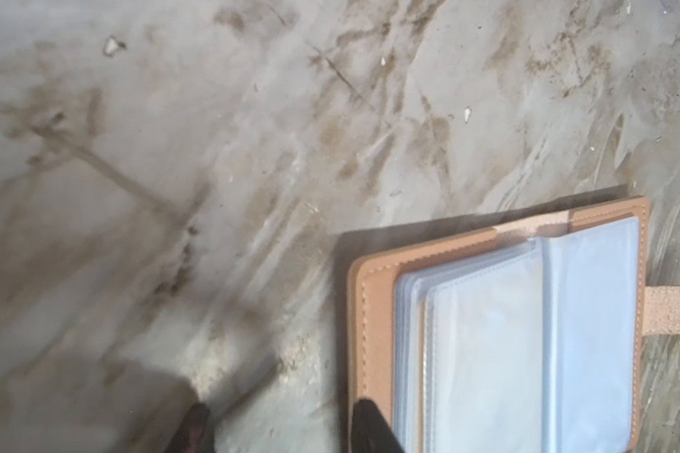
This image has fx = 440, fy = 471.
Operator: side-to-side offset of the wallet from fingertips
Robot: 2.5 in right
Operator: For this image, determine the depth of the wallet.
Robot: 5.0 in
